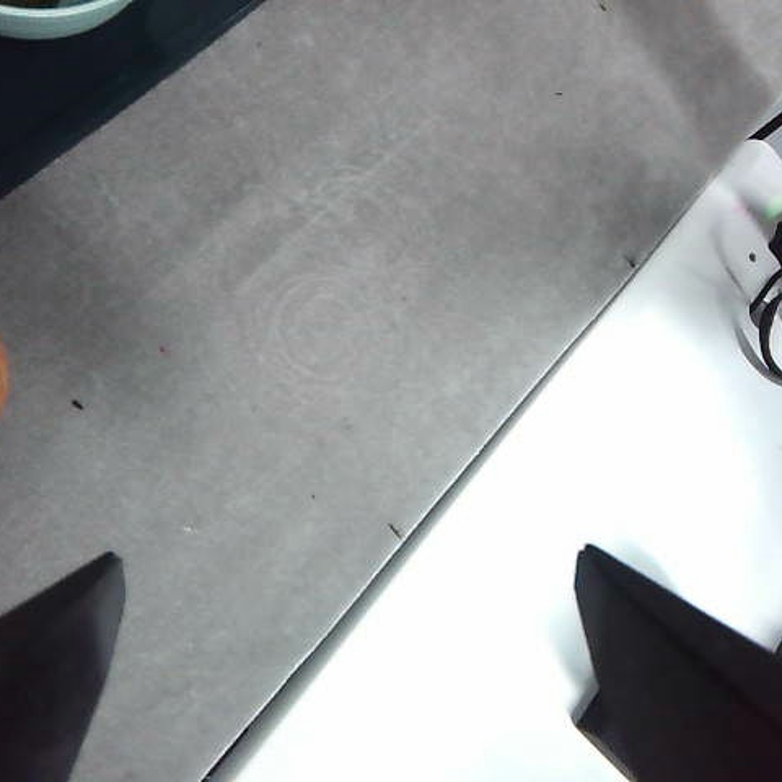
### Measuring x from the photo's centre, increasing to the left, is the bowl at pixel (44, 28)'s horizontal error negative or positive?
positive

### Suppose a sheet of paper hides the photo's left half. Would most of the bowl at pixel (44, 28) be hidden?
yes

